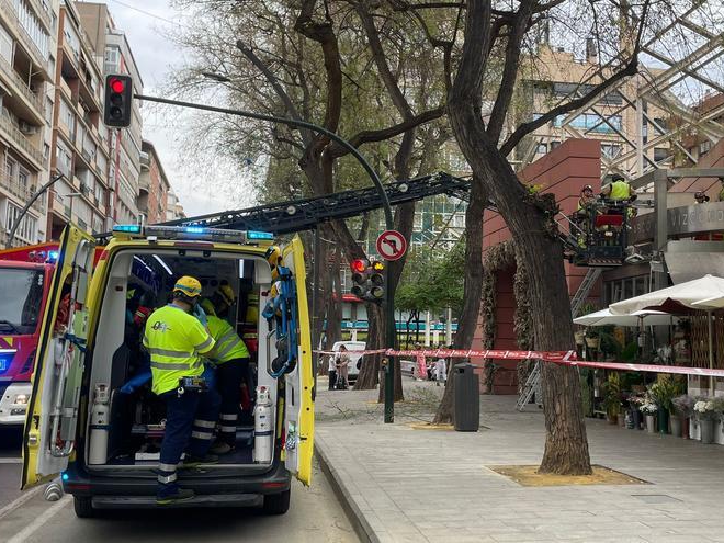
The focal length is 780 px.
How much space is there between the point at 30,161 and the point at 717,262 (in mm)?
38212

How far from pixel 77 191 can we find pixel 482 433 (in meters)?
45.8

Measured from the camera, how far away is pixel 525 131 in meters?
14.4

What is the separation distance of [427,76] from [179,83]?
279 inches

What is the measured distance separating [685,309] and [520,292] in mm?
7588

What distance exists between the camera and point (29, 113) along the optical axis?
42.0m

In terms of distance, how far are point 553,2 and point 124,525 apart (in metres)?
11.7

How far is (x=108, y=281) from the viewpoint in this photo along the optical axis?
6661 millimetres

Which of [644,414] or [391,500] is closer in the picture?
[391,500]

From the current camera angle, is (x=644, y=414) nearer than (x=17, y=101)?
Yes

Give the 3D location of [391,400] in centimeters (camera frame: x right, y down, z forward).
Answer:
(55, 243, 1458)

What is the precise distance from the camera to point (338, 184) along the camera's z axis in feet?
94.0

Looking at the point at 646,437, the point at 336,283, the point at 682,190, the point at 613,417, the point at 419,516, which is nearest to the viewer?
the point at 419,516

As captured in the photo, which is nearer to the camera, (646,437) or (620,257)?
(646,437)

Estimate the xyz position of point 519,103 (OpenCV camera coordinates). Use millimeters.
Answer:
(3900, -4156, 19174)

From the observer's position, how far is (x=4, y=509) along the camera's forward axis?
23.4 ft

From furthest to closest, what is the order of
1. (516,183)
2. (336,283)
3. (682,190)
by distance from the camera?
(336,283)
(682,190)
(516,183)

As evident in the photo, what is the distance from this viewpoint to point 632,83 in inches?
865

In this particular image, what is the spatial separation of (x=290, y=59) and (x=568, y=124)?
9.06 m

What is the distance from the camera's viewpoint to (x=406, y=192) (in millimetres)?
17587

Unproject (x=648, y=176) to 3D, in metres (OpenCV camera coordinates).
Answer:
(5.98, -1.99, 16.05)

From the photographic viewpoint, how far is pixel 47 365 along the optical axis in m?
5.71

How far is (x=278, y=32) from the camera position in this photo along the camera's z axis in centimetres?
1937
